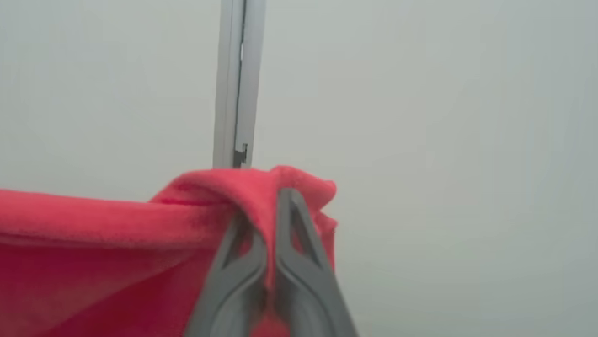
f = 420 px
### Out of the spot at pixel (520,9) and the spot at pixel (170,162), which is closer in?
(A) the spot at pixel (170,162)
(B) the spot at pixel (520,9)
B

### Out of the spot at pixel (496,46) and the spot at pixel (586,335), which is closer in?
(A) the spot at pixel (496,46)
(B) the spot at pixel (586,335)
A

### From the camera, how far is the spot at pixel (129,124)?
(A) 727 millimeters
(B) 475 millimeters
A

### 430 millimeters — is the spot at pixel (40,42) closer than that to the camera?
(A) No
(B) Yes
A

### Give the depth of the spot at pixel (557,220) relative to the camera.
(A) 707 millimeters
(B) 1128 millimeters
A

